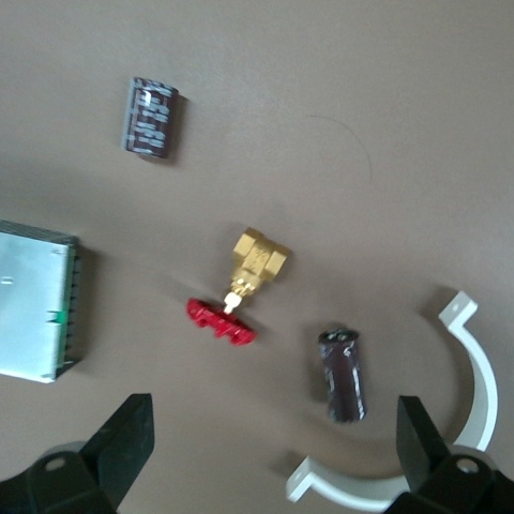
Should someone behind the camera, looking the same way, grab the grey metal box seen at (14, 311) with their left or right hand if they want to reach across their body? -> right
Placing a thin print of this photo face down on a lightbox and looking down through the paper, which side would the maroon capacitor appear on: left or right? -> left
